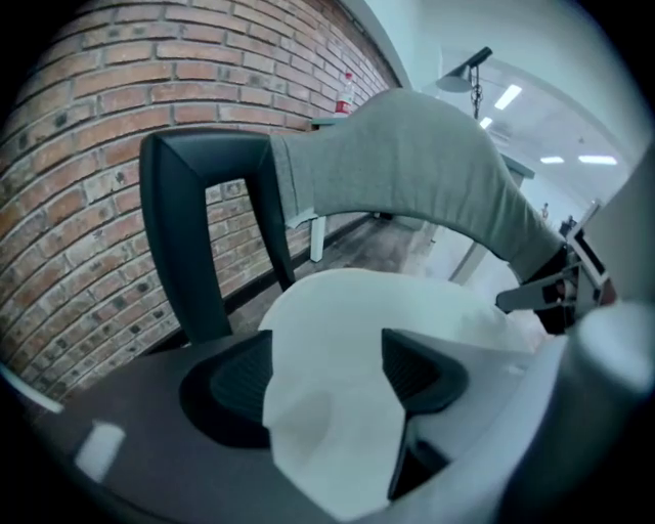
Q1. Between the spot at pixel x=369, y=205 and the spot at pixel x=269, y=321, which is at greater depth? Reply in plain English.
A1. That would be the spot at pixel x=369, y=205.

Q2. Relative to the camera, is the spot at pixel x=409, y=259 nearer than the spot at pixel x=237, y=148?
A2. no

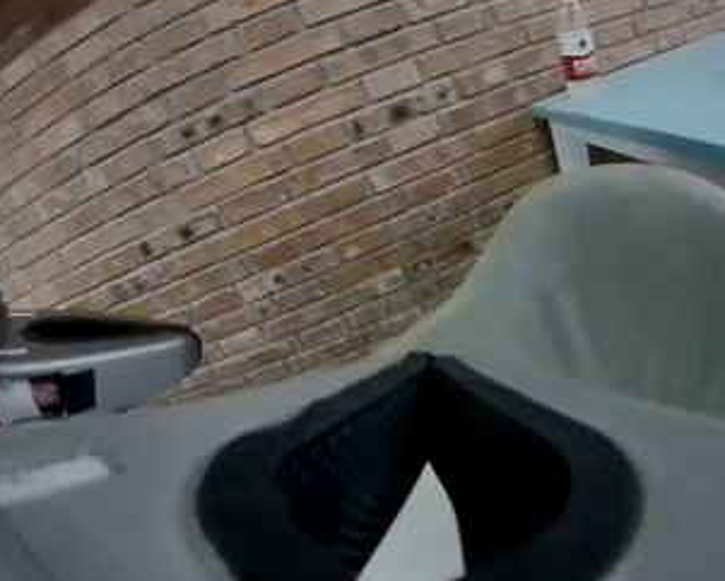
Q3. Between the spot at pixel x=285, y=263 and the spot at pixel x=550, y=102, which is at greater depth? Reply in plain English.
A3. That would be the spot at pixel x=285, y=263.

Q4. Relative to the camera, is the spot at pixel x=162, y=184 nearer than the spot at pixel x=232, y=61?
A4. no

